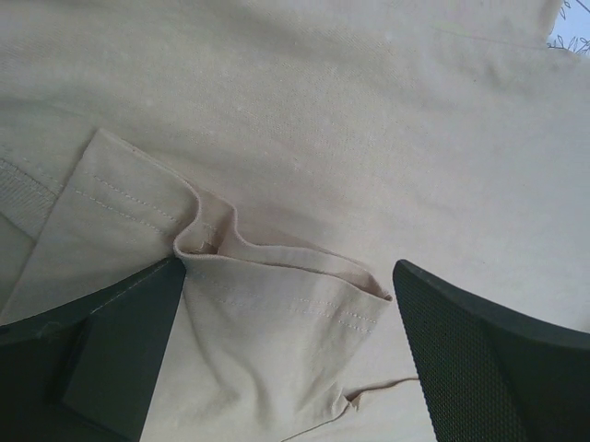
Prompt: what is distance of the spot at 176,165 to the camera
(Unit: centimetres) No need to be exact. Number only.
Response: 13

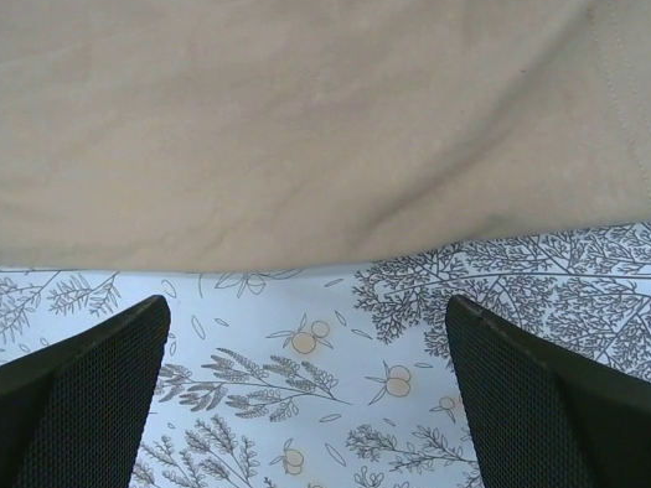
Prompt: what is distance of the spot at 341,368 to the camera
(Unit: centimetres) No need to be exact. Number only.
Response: 23

